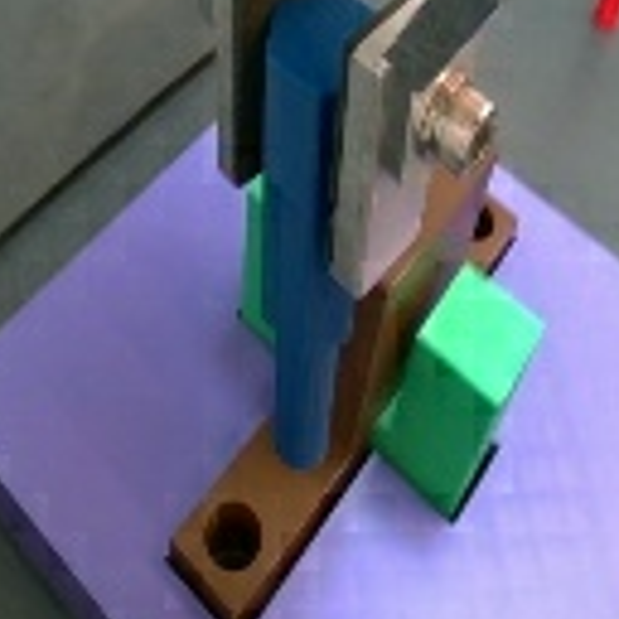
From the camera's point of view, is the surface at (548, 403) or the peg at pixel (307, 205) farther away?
the surface at (548, 403)

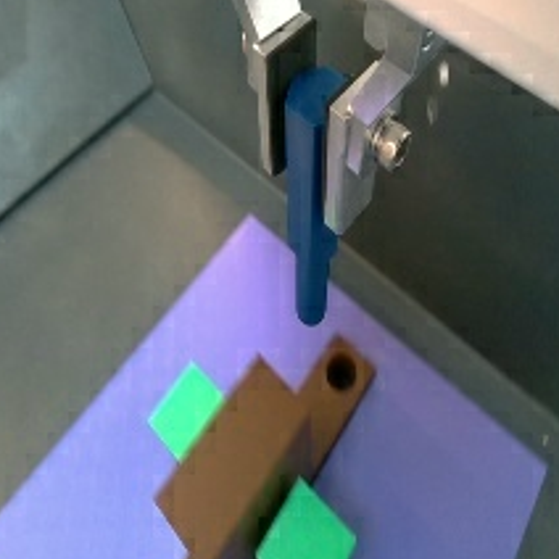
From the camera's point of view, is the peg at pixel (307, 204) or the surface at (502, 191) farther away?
the surface at (502, 191)

